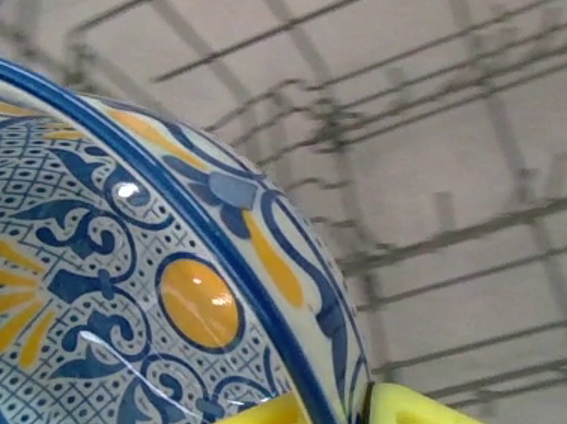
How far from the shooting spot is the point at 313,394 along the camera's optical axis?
6.6cm

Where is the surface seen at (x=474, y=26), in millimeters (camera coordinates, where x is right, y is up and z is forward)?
(146, 142, 436)

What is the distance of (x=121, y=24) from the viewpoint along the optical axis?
2.088ft

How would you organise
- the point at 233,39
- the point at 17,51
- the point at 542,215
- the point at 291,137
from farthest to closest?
the point at 17,51 > the point at 233,39 > the point at 291,137 > the point at 542,215

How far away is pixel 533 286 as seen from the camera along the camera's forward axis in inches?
13.16

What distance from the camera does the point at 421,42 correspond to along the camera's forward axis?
0.456 meters

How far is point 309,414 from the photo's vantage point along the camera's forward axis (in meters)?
0.066

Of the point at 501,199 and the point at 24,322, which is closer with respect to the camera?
the point at 24,322

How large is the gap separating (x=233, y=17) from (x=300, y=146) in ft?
0.590

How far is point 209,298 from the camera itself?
0.443 ft

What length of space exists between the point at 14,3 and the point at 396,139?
0.562 m

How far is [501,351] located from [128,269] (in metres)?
0.255

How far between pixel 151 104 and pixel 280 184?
185mm

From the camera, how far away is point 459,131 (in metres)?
0.399

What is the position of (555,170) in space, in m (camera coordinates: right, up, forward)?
(0.170, 0.026, 0.354)

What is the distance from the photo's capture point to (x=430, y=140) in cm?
40.6

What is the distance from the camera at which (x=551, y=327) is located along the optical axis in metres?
0.322

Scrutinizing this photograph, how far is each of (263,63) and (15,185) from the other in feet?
1.369

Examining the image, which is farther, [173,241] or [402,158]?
[402,158]

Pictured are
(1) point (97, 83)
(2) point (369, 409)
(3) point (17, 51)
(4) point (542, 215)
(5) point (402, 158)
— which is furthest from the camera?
(3) point (17, 51)

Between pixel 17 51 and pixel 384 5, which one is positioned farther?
pixel 17 51

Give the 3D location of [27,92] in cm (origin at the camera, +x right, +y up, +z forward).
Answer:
(-3.1, 1.5, 7.6)
